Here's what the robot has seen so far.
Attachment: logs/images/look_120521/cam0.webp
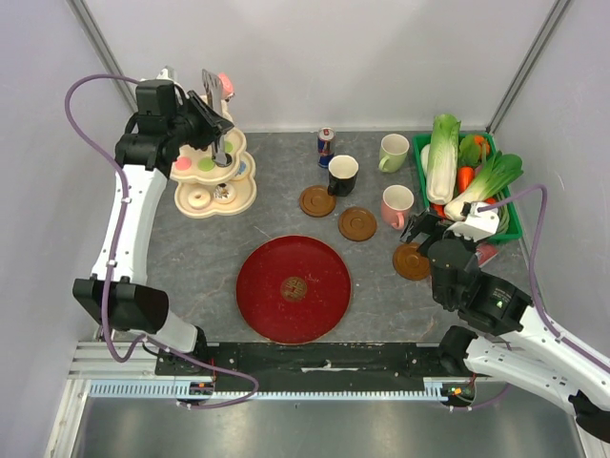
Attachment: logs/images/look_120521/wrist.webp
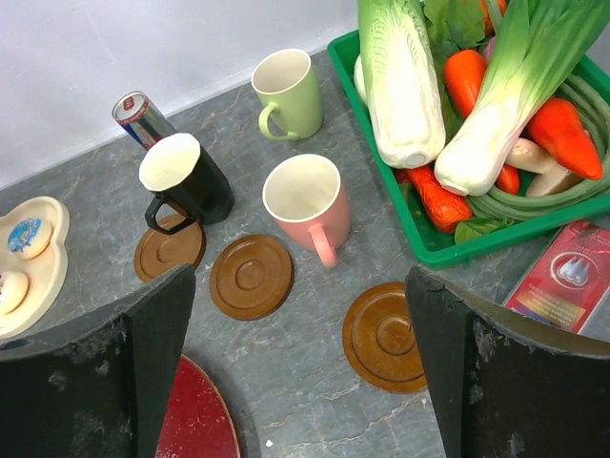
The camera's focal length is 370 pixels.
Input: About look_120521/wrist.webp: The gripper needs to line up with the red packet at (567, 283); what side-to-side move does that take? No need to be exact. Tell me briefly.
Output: Maybe 23 cm to the right.
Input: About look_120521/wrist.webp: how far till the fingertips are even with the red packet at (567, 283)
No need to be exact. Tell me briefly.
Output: It's 8 cm.
